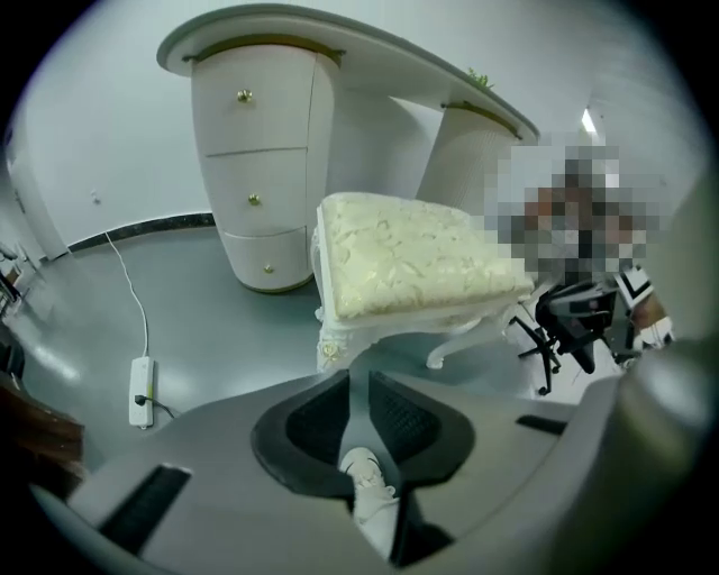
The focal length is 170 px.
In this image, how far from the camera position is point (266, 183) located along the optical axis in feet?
0.834

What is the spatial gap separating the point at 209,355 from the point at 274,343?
23.2 cm

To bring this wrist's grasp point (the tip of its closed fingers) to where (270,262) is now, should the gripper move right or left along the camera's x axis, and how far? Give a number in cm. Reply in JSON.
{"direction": "left", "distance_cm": 22.4}

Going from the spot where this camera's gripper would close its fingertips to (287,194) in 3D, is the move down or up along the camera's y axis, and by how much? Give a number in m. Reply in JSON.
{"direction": "up", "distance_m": 0.241}

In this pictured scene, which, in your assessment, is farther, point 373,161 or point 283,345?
point 373,161

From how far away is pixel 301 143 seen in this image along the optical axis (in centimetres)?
25.1

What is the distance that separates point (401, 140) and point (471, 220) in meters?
0.625

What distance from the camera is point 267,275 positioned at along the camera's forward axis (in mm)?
403

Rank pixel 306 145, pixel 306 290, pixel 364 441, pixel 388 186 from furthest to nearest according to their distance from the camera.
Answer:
pixel 388 186 > pixel 306 290 > pixel 364 441 > pixel 306 145

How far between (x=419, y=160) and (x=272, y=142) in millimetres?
756

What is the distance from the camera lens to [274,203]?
293mm

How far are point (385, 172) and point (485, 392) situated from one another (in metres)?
1.032

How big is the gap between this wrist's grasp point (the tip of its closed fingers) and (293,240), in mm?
370

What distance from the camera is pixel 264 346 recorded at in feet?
1.612

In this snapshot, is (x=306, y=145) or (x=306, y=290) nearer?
(x=306, y=145)

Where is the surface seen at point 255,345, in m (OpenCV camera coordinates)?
(-0.339, 0.188, 0.487)

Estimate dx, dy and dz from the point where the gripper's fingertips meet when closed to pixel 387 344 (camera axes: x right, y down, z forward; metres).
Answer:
(0.085, 0.140, 0.451)

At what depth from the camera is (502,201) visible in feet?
1.360

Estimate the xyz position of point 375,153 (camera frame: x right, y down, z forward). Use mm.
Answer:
(72, -608, 646)

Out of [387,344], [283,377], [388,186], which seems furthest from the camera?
[388,186]

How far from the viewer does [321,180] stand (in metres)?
0.360

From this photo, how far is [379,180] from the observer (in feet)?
2.460

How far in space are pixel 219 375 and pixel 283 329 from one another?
25.6 cm

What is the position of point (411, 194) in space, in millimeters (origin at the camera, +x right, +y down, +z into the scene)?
(283, -508, 836)

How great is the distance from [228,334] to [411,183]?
1.049 m

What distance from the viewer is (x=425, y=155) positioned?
0.673 metres

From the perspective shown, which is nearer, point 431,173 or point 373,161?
point 431,173
